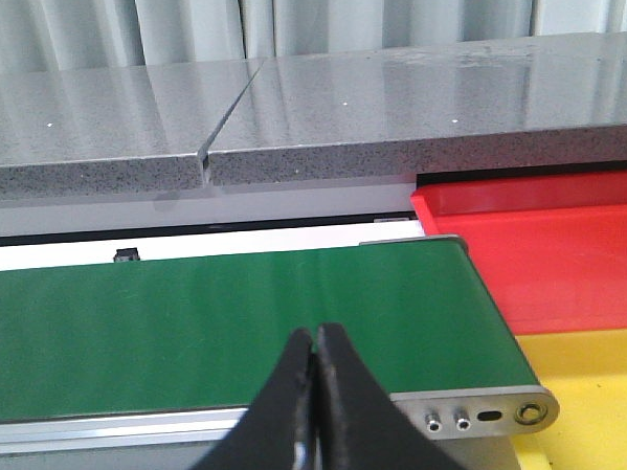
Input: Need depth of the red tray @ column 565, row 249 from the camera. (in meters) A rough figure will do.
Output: 0.48 m.
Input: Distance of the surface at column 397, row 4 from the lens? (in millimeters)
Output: 1062 mm.
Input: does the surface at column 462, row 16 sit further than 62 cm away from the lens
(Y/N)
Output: Y.
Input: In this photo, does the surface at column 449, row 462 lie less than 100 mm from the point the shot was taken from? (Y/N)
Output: Y.
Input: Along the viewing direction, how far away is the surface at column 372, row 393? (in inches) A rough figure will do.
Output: 3 in.
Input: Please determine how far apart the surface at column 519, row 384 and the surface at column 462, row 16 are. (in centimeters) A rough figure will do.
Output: 98 cm.
